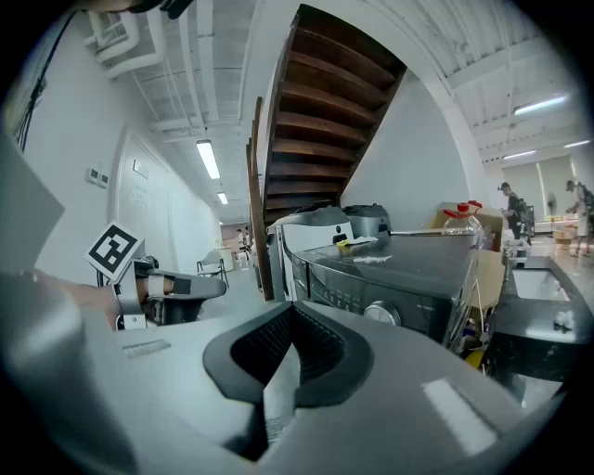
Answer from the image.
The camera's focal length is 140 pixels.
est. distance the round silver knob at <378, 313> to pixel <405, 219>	142.4 centimetres
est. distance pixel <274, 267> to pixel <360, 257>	92.3 centimetres
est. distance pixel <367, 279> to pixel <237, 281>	321.0 centimetres
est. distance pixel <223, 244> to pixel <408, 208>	447.6 centimetres
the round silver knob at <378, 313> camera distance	18.4 centimetres
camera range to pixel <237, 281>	294.0 centimetres
